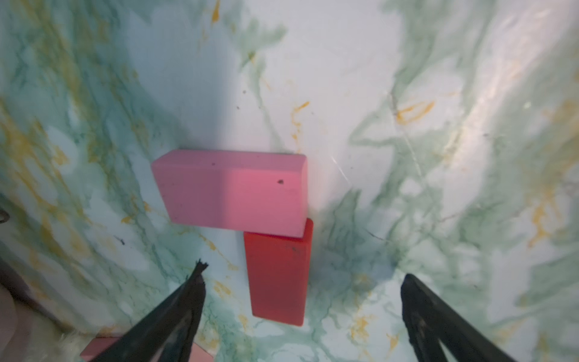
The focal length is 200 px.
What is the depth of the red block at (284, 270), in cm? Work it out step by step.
Real size ≈ 3.0 cm
Opposite edges: (246, 266), (308, 273)
Size in pixels = √((308 − 246)² + (273 − 266)²) = 62 px
Depth = focal length × real size / size in pixels = 200 × 3.0 / 62 = 9.7 cm
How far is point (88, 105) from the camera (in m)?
0.090
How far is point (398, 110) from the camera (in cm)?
7.0
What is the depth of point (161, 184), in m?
0.082
